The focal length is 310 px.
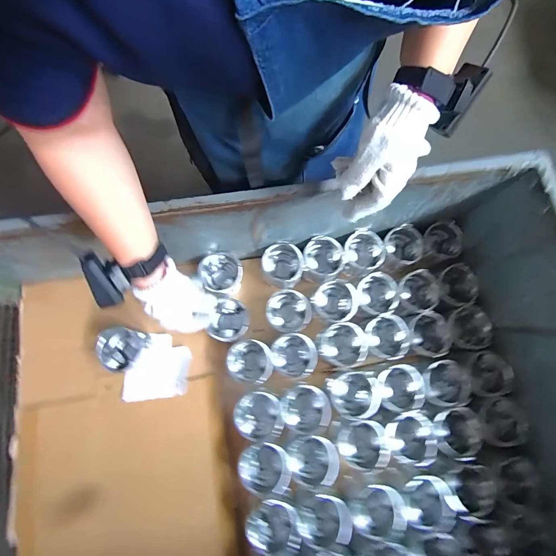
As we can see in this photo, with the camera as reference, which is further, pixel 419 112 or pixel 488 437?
pixel 488 437

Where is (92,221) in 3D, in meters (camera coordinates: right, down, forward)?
(-0.209, -0.064, 0.351)

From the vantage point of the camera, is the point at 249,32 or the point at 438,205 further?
the point at 438,205

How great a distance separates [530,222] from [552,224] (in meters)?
0.035

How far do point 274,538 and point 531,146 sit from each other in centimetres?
231.7

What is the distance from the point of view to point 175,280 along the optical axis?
449mm

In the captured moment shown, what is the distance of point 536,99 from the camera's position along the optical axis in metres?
1.792

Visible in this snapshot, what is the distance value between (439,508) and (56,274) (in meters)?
0.884

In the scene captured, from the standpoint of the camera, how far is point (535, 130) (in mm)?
1808

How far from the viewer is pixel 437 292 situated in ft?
2.248

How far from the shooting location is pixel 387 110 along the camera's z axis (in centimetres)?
32.3

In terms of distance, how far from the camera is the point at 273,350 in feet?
2.100

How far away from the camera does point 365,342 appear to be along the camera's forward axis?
0.649 metres

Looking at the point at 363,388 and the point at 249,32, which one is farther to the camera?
the point at 363,388

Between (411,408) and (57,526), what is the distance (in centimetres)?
71.9

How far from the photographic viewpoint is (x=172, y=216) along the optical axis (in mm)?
476

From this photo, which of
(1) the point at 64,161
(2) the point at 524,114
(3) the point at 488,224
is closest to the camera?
(1) the point at 64,161

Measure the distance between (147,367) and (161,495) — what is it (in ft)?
0.863

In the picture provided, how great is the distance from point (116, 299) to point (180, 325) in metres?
0.115

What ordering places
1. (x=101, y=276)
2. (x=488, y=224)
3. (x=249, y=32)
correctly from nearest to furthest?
(x=249, y=32)
(x=101, y=276)
(x=488, y=224)

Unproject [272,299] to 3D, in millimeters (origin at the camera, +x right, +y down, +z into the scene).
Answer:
(-11, 48, 698)

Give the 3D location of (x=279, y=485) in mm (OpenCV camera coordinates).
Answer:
(2, 385, 585)

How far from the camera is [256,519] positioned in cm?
60.0
